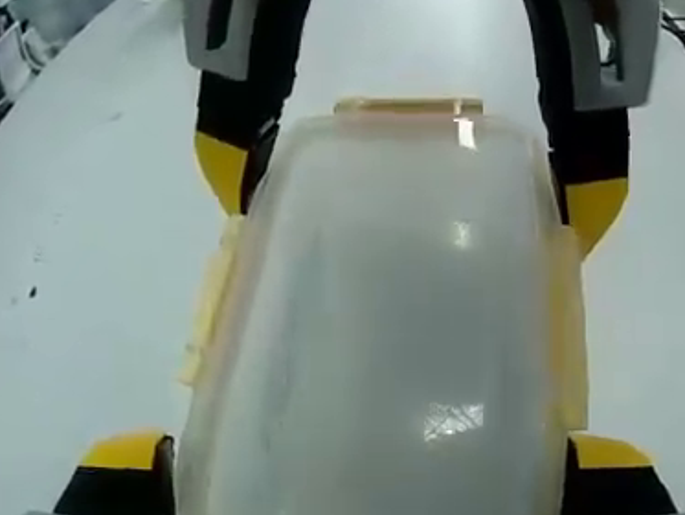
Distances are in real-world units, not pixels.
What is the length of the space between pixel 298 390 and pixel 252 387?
0.019m

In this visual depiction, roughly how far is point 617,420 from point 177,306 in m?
0.244

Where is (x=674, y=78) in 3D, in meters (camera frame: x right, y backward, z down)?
(0.284, -0.220, -0.160)

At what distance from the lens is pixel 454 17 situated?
312 mm

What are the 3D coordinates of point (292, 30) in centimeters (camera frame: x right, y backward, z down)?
(-1.6, -10.1, -6.7)

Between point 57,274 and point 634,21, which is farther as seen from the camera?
point 57,274

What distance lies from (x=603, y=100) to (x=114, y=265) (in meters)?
0.302

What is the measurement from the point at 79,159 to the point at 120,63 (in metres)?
0.230

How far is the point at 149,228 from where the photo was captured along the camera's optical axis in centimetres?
26.4

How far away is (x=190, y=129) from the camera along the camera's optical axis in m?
0.311

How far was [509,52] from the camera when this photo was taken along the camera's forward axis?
0.267 m

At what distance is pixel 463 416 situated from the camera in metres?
0.126

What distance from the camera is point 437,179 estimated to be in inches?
6.89

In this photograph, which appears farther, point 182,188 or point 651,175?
point 182,188

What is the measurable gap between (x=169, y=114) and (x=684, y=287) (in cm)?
42.7

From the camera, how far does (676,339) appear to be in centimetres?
13.6

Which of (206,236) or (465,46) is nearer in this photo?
(206,236)

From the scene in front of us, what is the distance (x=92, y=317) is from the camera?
241mm

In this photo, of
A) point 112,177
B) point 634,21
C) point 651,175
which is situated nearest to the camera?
point 634,21

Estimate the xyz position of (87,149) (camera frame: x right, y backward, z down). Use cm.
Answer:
(-29.8, -36.9, -12.1)

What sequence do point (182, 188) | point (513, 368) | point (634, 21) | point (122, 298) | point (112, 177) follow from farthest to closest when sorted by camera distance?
1. point (112, 177)
2. point (182, 188)
3. point (122, 298)
4. point (513, 368)
5. point (634, 21)

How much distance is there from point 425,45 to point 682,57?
265 mm

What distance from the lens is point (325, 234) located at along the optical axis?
0.172 meters
